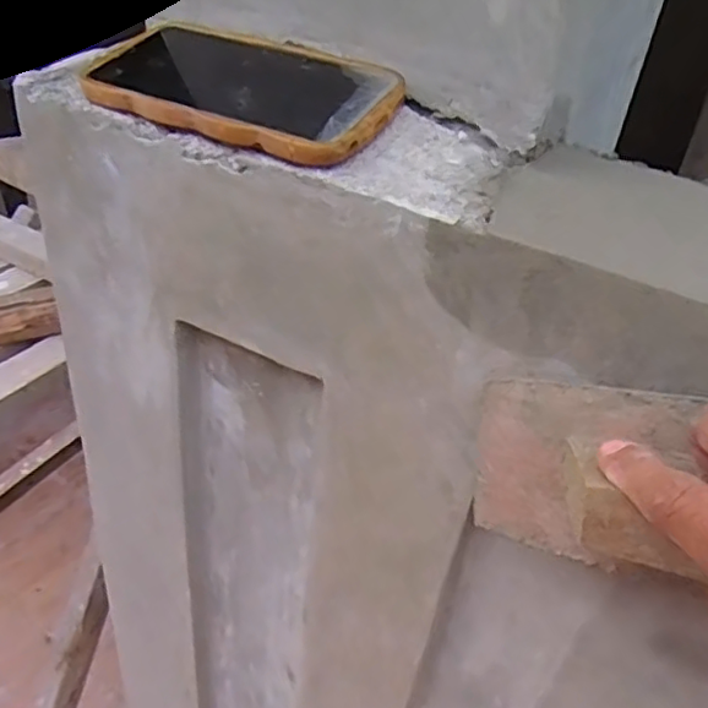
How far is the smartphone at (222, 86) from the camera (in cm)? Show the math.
Opposite edges: (96, 58), (382, 130)
True span parallel to the image plane ≈ 14.7 cm
Span in the image = √((382 - 96)² + (130 - 58)²) = 295 px
Focal length ≈ 700 px
Distance = focal length · true span / span in the image = 700 · 14.7 / 295 = 34.9 cm
